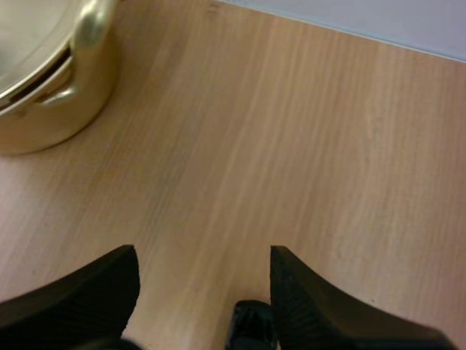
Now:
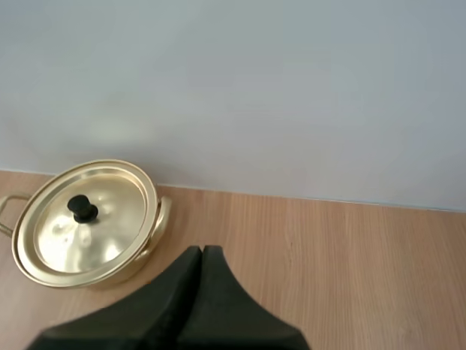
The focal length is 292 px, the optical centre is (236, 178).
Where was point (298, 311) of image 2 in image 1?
[366, 255]
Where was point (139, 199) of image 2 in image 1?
out of view
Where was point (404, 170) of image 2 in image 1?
out of view
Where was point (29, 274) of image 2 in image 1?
out of view
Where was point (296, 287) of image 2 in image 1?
[370, 211]
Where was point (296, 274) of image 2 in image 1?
[375, 188]
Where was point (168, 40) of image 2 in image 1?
out of view
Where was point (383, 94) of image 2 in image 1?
out of view
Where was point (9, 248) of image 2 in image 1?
out of view
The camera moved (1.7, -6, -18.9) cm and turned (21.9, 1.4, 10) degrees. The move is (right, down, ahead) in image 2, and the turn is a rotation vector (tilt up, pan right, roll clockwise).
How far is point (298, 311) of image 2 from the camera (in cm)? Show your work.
Same point in image 1: (366, 255)
Lens distortion: small
Corrected for the turn = (366, 255) rotated by (-21.9, -1.4, -10) degrees = (404, 362)
Disparity in x = 404 - 298 = 106 px
Pixels from centre = 404 - 236 = 168 px
Depth = (focal length × move right - pixels from centre × move ahead) / disparity = (292 × 1.7 - 168 × (-18.9)) / 106 = (496.4 - (-3175.2)) / 106 = 3671.6 / 106 = 34.6 cm
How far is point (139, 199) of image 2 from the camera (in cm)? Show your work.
Same point in image 1: out of view, so can't triangulate
Estimated depth ≈ 36.8 cm
